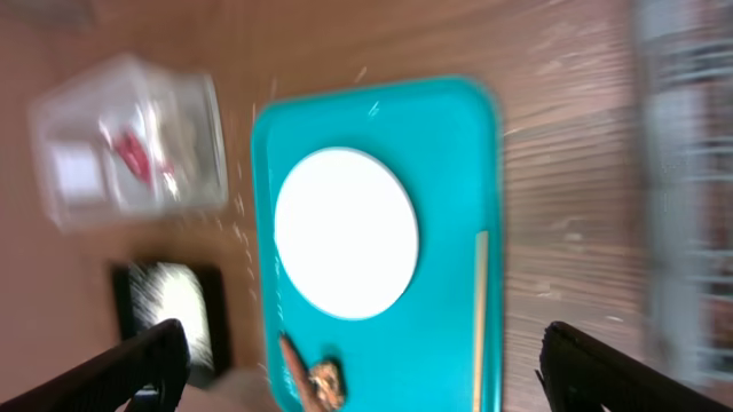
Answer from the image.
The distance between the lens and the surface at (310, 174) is 0.438 m.
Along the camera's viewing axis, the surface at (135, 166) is 0.544 m out.
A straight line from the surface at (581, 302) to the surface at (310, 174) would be 0.302 m long.
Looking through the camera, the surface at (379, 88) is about 0.377 m away.
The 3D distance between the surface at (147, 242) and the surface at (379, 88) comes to 0.524 m.
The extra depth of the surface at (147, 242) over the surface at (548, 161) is 0.340 m.
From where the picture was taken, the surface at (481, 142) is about 0.341 m away.
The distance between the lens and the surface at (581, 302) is 0.316 m.
